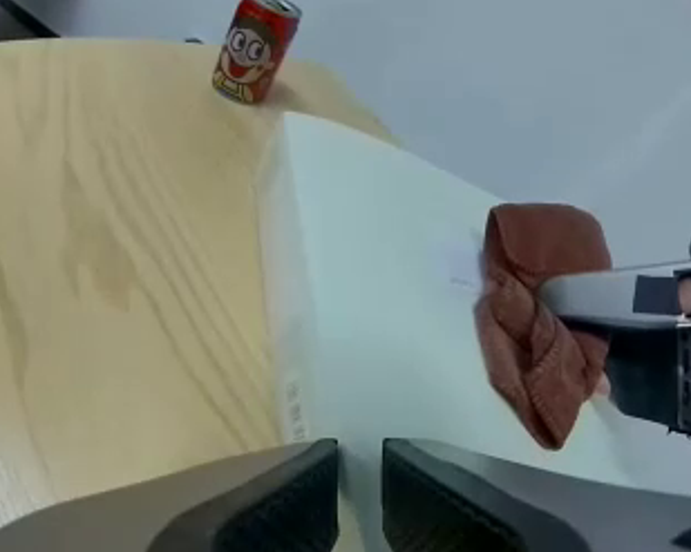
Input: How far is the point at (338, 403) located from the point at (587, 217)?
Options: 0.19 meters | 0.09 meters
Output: 0.19 meters
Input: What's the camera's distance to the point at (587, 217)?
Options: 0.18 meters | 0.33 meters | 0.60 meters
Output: 0.18 meters
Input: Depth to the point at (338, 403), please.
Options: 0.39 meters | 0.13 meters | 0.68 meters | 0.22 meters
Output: 0.13 meters
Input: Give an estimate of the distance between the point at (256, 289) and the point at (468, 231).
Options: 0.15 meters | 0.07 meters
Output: 0.15 meters
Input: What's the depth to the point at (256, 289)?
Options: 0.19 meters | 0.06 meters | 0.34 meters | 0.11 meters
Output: 0.19 meters
